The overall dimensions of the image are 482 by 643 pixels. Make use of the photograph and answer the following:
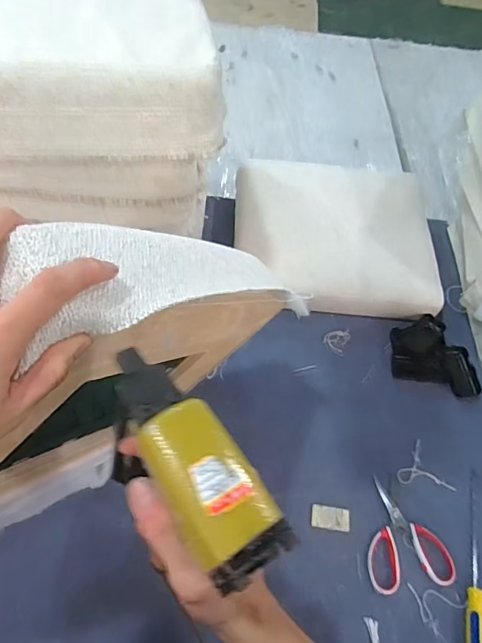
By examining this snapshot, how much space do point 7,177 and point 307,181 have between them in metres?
0.70

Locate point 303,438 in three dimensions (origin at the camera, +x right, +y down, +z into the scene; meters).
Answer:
(0.115, 0.216, 0.856)

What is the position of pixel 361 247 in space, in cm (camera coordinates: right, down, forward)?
(26.4, -16.2, 101.6)

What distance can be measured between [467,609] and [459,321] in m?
0.55

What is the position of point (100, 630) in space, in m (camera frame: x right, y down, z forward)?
(-0.198, 0.435, 0.652)

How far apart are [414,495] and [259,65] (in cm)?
166.0

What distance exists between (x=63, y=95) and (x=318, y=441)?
678 millimetres

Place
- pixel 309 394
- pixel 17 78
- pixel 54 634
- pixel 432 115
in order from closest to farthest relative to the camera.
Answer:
pixel 17 78, pixel 54 634, pixel 309 394, pixel 432 115

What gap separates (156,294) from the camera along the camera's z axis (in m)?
0.33

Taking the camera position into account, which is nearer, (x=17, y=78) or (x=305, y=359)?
(x=17, y=78)

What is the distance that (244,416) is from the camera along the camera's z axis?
0.86 metres

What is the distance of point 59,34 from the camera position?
0.59 m

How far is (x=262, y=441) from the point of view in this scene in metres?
0.84

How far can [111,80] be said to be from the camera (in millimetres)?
559

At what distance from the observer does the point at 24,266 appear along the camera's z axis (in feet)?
0.89

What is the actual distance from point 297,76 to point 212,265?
1.65m

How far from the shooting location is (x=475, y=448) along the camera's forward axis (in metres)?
0.86

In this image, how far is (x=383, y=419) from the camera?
34.90 inches

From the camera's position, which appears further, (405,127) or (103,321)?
(405,127)

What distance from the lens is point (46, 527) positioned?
27.80 inches

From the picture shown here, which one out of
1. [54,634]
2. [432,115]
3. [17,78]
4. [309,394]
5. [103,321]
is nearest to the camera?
[103,321]

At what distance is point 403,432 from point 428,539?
0.19m
